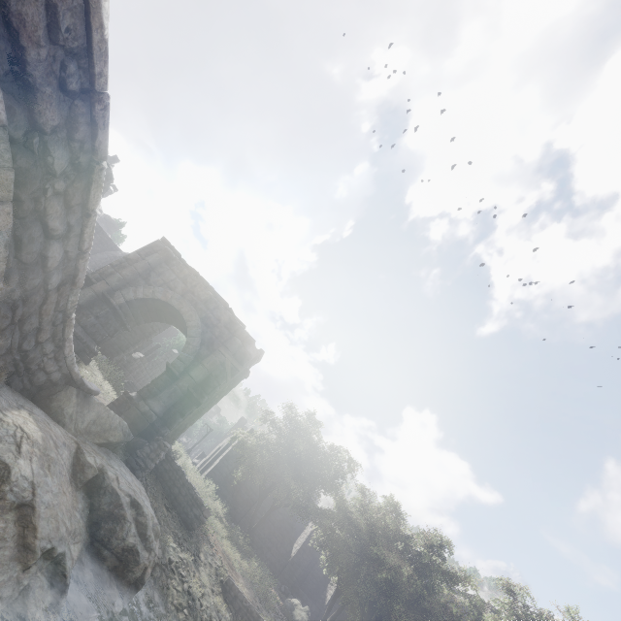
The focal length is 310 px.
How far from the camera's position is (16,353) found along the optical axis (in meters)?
4.86

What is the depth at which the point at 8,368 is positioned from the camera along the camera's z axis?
16.4 feet

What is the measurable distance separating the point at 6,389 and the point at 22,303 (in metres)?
2.07

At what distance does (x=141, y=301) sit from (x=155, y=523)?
959 centimetres

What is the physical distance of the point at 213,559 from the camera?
11.3m

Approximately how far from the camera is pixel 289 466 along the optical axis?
20188mm

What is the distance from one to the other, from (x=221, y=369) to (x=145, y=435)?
12.1 ft

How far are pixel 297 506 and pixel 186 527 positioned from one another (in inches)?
468

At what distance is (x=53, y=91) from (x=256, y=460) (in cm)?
2093

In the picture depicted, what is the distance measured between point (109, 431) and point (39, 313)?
4222 millimetres

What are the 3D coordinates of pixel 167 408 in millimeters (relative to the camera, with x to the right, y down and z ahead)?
(-5664, 3898, 12289)

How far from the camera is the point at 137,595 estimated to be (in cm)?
710

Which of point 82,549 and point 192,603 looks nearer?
point 82,549

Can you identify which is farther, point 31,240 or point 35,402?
point 35,402

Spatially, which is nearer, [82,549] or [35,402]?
[82,549]

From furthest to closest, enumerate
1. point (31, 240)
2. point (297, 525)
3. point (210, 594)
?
point (297, 525)
point (210, 594)
point (31, 240)

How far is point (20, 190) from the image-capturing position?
3016 millimetres

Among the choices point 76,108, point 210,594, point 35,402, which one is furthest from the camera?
point 210,594

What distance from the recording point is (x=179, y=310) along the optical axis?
553 inches

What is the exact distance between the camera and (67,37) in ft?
7.84

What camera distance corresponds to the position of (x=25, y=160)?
284 cm

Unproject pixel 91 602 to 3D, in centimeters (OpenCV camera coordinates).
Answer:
(-384, 511, 545)

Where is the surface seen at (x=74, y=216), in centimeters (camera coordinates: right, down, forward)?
(-280, -111, 368)
